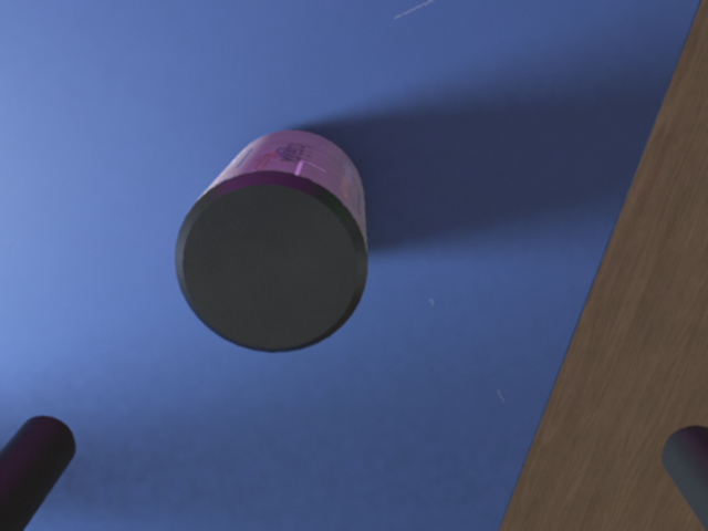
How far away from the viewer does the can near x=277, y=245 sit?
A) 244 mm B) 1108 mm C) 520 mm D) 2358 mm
A)
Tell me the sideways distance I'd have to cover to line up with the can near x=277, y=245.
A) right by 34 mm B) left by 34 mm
B)
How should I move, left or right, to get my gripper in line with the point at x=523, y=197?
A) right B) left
A)
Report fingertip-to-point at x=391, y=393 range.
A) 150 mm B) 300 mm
B)
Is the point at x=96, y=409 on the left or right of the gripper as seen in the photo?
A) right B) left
B)
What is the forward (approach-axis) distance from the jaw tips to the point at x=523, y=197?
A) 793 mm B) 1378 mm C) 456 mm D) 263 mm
D)
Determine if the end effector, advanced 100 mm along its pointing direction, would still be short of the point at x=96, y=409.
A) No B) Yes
B)
